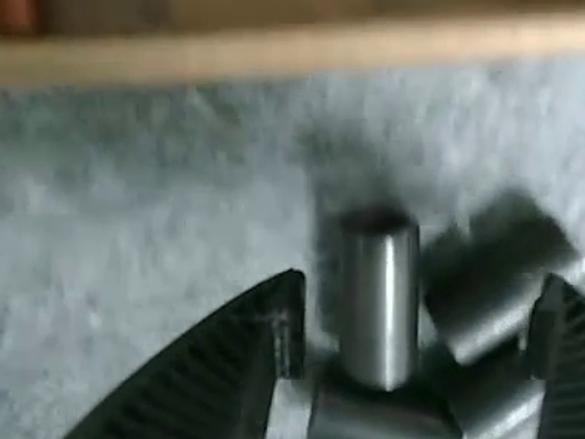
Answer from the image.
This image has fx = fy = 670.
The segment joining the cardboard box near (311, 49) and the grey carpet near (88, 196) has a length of 3.3 inches.
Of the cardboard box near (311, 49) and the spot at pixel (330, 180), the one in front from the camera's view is the cardboard box near (311, 49).
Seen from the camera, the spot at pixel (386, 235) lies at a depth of 5.5 inches.
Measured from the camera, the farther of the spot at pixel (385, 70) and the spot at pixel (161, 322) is the spot at pixel (161, 322).
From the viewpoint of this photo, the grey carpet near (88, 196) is 6.2 inches away.
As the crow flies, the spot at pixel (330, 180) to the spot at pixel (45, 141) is 2.5 inches.
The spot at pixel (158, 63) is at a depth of 3.8 inches.
